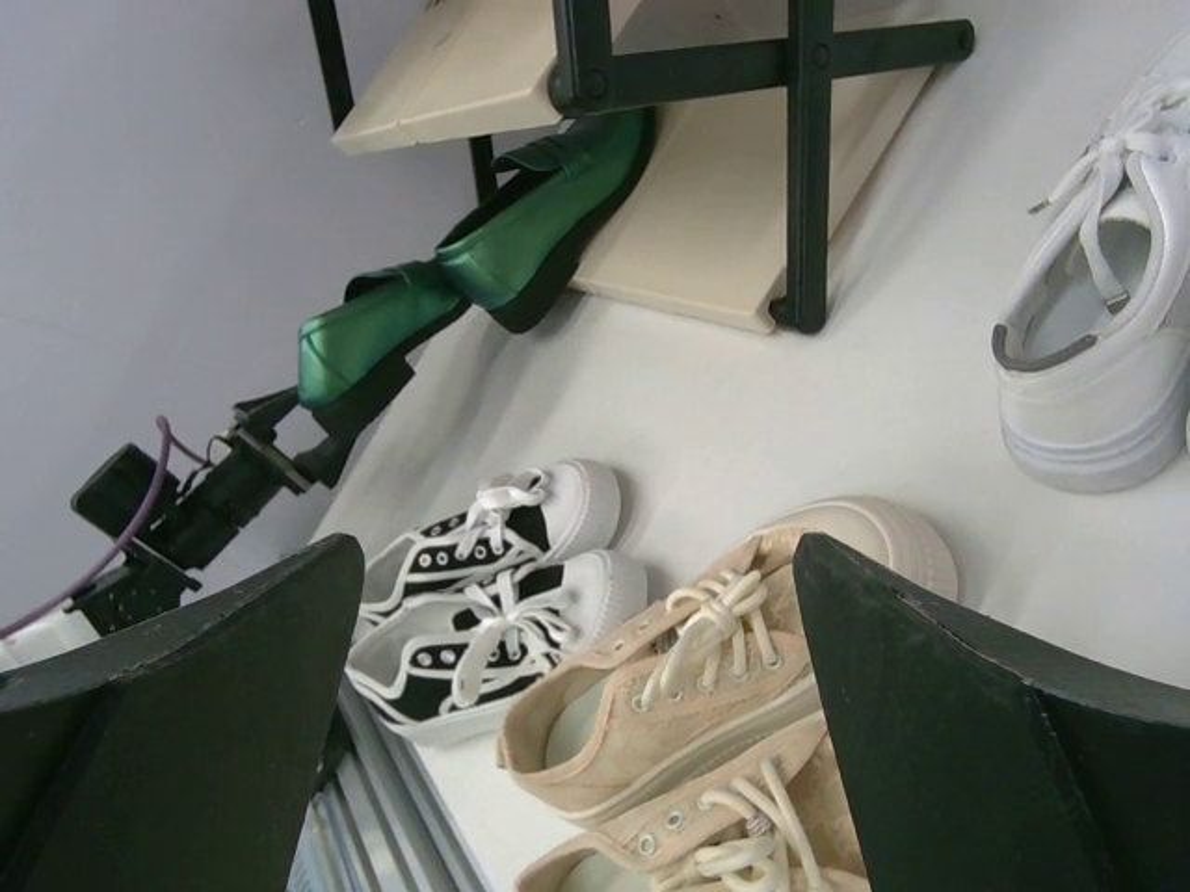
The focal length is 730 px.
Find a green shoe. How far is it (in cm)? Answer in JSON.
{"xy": [514, 251], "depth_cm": 64.5}
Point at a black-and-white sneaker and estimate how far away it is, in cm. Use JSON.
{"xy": [534, 515], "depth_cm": 51.8}
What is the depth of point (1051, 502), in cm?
32.7
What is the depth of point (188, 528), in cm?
63.1
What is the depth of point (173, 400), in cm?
85.0
